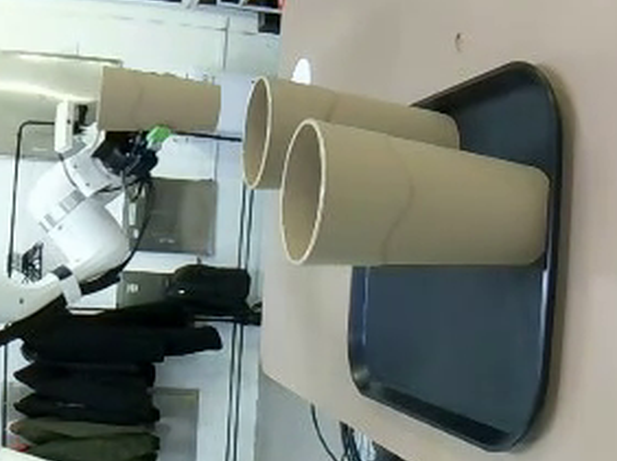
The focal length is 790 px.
Along its longest axis, the cup at <370, 197> measures 170 millimeters.
In the real scene, the black tray at <447, 339> and the cup at <370, 197> are separated by 216 millimeters, point to point.
Edge to edge, the cup at <370, 197> spans 71 millimeters.
From where the picture was taken, the black tray is about 617 millimeters away.
